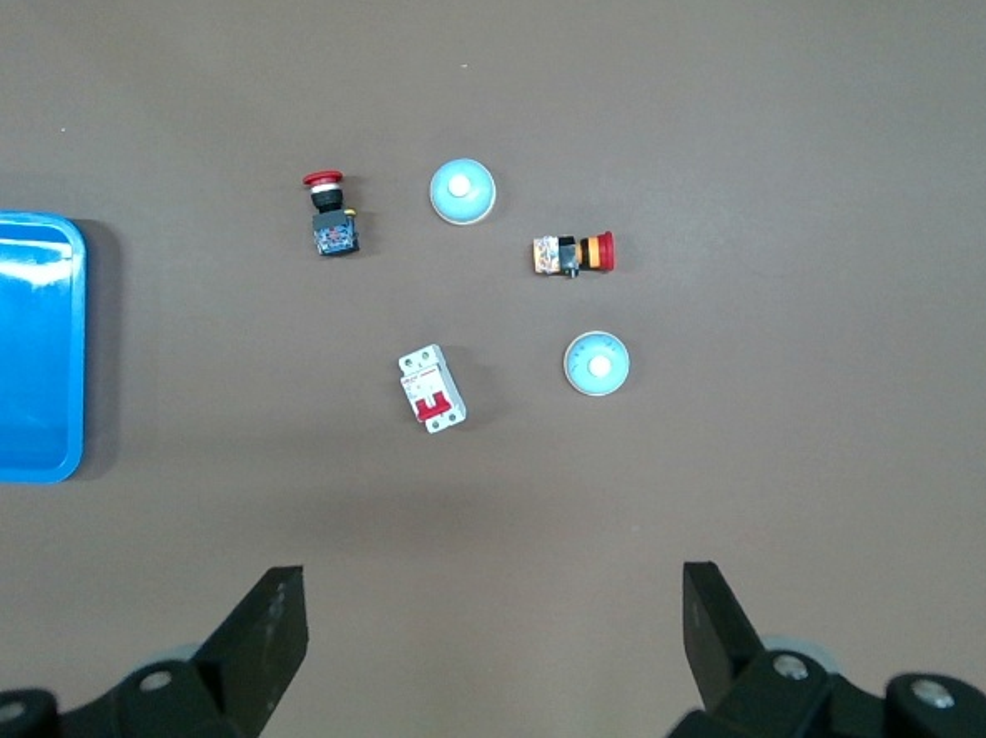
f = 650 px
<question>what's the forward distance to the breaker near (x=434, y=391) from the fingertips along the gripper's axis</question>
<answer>42.0 cm.</answer>
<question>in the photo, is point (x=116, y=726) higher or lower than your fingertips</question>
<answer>Lower.</answer>
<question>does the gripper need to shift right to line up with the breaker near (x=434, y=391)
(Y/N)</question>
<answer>N.</answer>
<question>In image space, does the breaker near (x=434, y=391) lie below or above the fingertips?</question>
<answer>Above.</answer>
